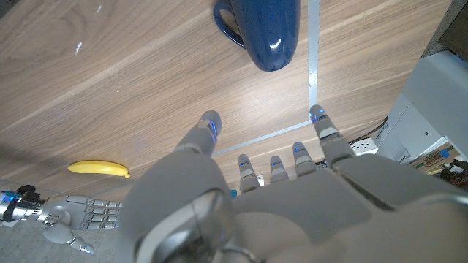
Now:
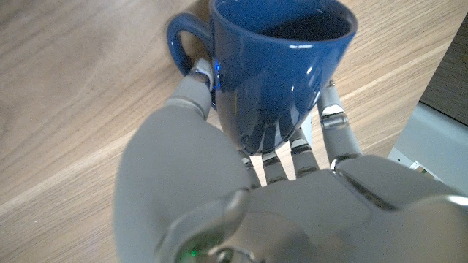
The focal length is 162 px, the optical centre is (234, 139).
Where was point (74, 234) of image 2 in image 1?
[137, 111]
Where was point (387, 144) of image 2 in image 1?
[395, 85]
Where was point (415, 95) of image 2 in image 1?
[429, 28]
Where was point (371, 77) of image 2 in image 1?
out of view
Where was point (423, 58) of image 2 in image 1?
out of view
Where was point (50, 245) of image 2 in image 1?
[122, 116]
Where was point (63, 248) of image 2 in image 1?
[129, 122]
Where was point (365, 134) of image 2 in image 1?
[369, 67]
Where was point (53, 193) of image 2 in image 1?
[130, 70]
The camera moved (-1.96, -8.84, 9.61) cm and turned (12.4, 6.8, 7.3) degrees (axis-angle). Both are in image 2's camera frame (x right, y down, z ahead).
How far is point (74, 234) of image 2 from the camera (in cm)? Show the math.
In image 1: (137, 111)
Lens distortion: small, but non-square pixels can throw off triangulation
Depth by eye ≈ 26.0 cm
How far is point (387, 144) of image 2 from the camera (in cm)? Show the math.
In image 1: (395, 85)
Lens distortion: small
Without the rotation = (395, 85) rotated by (-12.4, -6.8, -7.3) degrees = (349, 109)
Shift in x = 349 - 387 = -38 px
Pixels from centre = 349 - 234 = 115 px
Depth = (focal length · move right - pixels from centre · move ahead) / shift = (162 · (-1.96) - 115 · 9.61) / (-38) = (-317.52 - 1105.15) / (-38) = -1422.67 / (-38) = 37.4 cm
